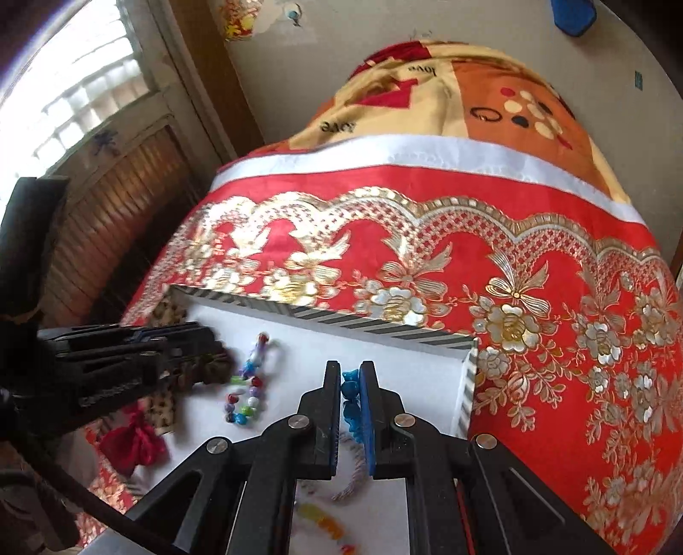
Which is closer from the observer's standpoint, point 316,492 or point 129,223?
point 316,492

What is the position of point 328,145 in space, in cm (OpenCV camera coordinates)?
(-2.1, -22.0, 32.1)

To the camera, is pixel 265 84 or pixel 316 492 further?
pixel 265 84

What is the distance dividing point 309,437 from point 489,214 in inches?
10.44

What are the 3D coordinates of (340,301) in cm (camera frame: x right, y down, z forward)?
(-0.4, -0.2, 25.1)

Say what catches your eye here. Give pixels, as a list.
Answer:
- orange-yellow bead bracelet (322,518)
- slatted door (119,213)
- red bow (135,440)
- multicoloured bead bracelet (247,394)
- blue bead bracelet (350,398)

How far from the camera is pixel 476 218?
237 mm

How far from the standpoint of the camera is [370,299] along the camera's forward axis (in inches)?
9.62

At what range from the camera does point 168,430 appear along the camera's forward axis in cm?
18.2

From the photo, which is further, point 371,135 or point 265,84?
point 265,84

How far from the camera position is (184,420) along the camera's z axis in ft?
0.67

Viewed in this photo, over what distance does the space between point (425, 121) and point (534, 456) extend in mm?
376

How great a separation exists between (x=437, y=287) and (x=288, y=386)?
0.16m

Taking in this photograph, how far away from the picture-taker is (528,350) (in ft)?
0.58

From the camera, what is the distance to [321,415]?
85mm

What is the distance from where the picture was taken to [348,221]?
0.913 ft

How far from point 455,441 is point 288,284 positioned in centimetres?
23.8

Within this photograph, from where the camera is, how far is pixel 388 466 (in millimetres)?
64
